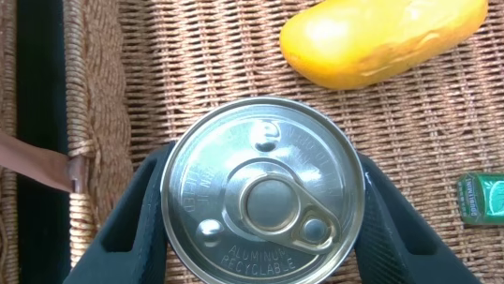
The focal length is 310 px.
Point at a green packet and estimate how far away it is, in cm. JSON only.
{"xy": [496, 199], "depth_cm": 17.3}
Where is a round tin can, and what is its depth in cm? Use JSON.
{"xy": [262, 211], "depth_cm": 10.0}
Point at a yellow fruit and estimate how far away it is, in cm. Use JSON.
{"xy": [381, 37], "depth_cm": 16.1}
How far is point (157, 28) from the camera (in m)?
0.216
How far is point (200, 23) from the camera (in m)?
0.217
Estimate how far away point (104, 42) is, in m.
0.176
